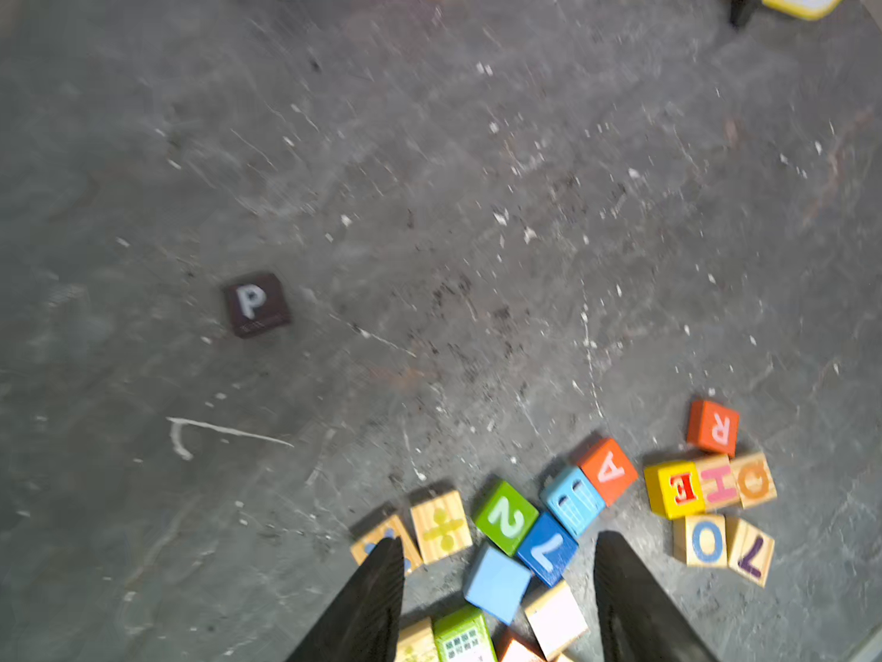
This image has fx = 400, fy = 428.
Query: As seen in the picture, which way should the gripper move horizontally to close the gap between itself and the green block at (x=468, y=659)?
Result: left
Query: Is the blue block at (x=499, y=578) within the 20 centimeters mark from the gripper's fingertips when measured in a straight line?
Result: yep
Query: which way vertically in the image should the gripper go to back away from the green block at (x=468, y=659), down or up?
Result: up
Query: In the direction the gripper is pointing, would moving 9 centimeters take the fingertips beyond the green block at (x=468, y=659)?
Result: yep
